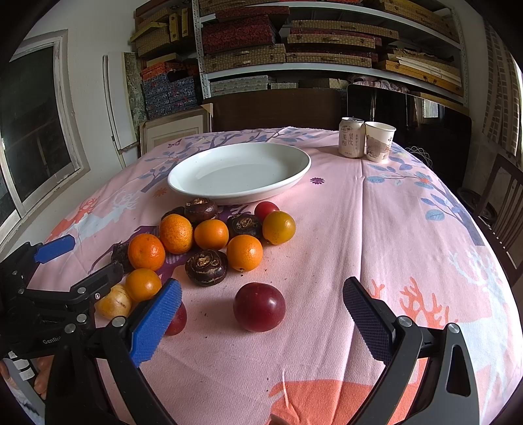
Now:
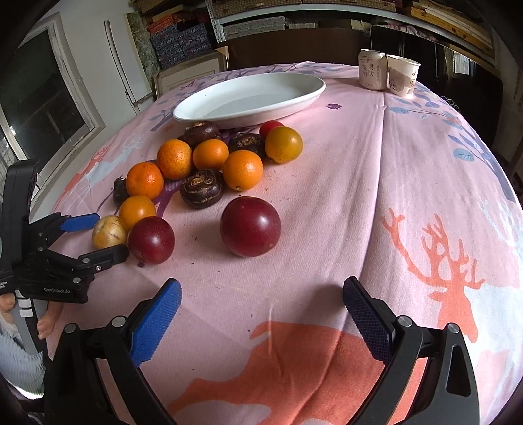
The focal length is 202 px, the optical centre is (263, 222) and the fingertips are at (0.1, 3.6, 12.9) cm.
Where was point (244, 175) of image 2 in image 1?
[248, 260]
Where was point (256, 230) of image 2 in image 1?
[266, 310]
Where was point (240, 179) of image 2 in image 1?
[244, 263]
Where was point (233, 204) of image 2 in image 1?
[246, 290]
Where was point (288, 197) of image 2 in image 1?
[286, 278]
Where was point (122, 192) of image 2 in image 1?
[122, 259]
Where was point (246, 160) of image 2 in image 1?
[250, 246]
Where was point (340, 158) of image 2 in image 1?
[327, 237]
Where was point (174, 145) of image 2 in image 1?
[177, 222]
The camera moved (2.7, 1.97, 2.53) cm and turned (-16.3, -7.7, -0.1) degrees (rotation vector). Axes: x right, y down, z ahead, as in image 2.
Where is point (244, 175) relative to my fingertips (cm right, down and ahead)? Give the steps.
Match in image 1: (248, 260)
Lens distortion: small
Without the rotation = (248, 260) rotated by (16.3, 7.7, 0.1) degrees = (275, 202)
Disparity in x = 275 − 244 = 31 px
Pixels from centre = 275 − 263 = 12 px
Depth = (focal length × move right − pixels from centre × move ahead) / disparity = (202 × 2.7 − 12 × 2.53) / 31 = (545.4 − 30.36) / 31 = 515.04 / 31 = 16.6 cm
Right of the camera = (x − centre x) × depth / focal length = (244 − 263) × 16.6 / 202 = -1.6 cm
Down from the camera = (y − centre y) × depth / focal length = (175 − 222) × 16.6 / 202 = -3.9 cm
Offset = (right, down, depth) − fingertips = (-1.6, -3.9, 16.6) − (0.1, 3.6, 12.9) = (-1.7, -7.5, 3.7) cm
Is that point where the fingertips would close? no
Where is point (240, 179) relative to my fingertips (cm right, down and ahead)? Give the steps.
Match in image 1: (244, 263)
Lens distortion: small
Without the rotation = (244, 263) rotated by (16.3, 7.7, 0.1) degrees = (271, 205)
Disparity in x = 271 − 240 = 31 px
Pixels from centre = 271 − 263 = 8 px
Depth = (focal length × move right − pixels from centre × move ahead) / disparity = (202 × 2.7 − 8 × 2.53) / 31 = (545.4 − 20.24) / 31 = 525.16 / 31 = 16.9 cm
Right of the camera = (x − centre x) × depth / focal length = (240 − 263) × 16.9 / 202 = -1.9 cm
Down from the camera = (y − centre y) × depth / focal length = (179 − 222) × 16.9 / 202 = -3.6 cm
Offset = (right, down, depth) − fingertips = (-1.9, -3.6, 16.9) − (0.1, 3.6, 12.9) = (-2.0, -7.2, 4.0) cm
Is that point where the fingertips would close? no
